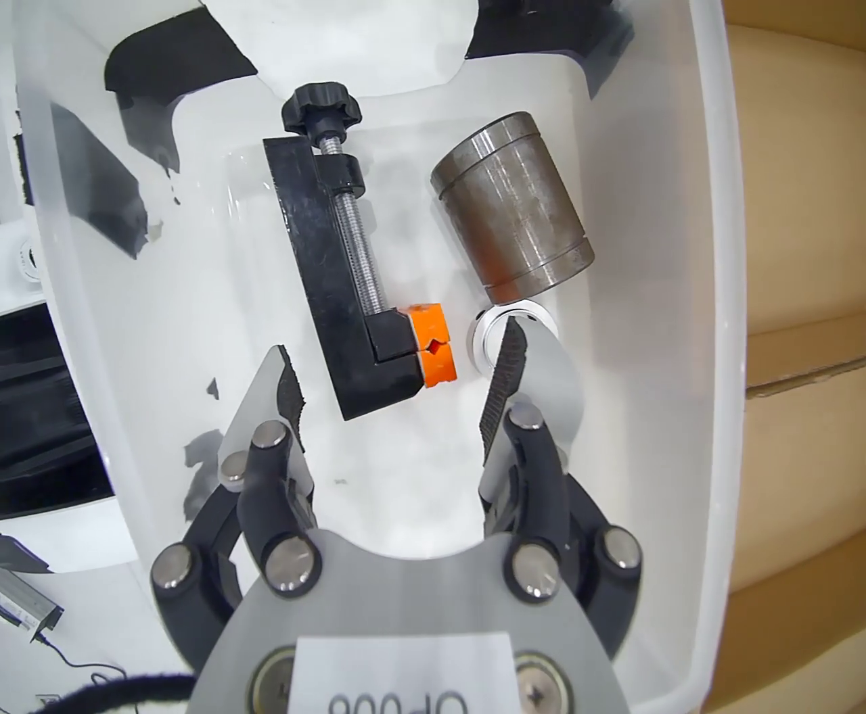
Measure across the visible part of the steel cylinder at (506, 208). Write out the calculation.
Actual span ≈ 6.9 cm
Opposite edges: (472, 134), (545, 290)
Span in pixels = √((545 − 472)² + (290 − 134)²) = 172 px
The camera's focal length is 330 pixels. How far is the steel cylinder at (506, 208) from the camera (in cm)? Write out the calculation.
Depth = focal length × actual span / span in pixels = 330 × 6.9 / 172 = 13.2 cm
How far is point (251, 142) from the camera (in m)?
0.163
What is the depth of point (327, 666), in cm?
4.4
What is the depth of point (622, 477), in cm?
20.0
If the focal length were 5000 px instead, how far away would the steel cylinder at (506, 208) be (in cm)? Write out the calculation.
Depth = focal length × actual span / span in pixels = 5000 × 6.9 / 172 = 200.6 cm
